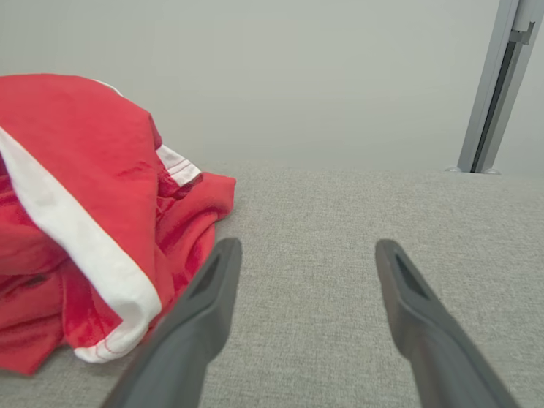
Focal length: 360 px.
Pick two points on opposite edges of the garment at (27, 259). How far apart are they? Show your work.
Real size: about 17.0 cm
Edge pixels: (5, 368), (66, 76)
Size in pixels = sqrt((66 - 5)^2 + (368 - 76)^2) = 298 px
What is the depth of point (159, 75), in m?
0.668
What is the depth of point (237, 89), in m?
0.671
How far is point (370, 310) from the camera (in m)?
0.226
